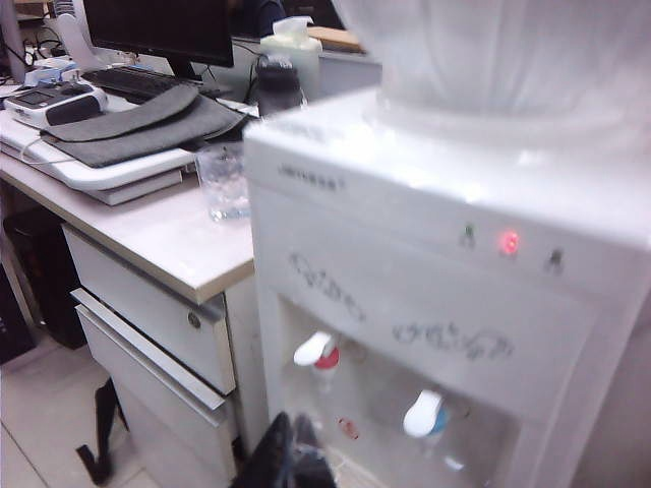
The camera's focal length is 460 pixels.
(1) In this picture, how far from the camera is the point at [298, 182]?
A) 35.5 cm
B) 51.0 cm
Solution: A
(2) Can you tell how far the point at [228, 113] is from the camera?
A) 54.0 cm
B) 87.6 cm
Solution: B
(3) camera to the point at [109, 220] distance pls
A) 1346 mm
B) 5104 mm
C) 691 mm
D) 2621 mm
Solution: C
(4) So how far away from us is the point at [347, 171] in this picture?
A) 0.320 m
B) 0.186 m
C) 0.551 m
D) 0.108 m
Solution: A
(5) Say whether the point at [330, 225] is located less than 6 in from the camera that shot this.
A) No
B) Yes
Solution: A
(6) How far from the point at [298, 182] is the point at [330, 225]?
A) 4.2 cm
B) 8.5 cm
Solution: A
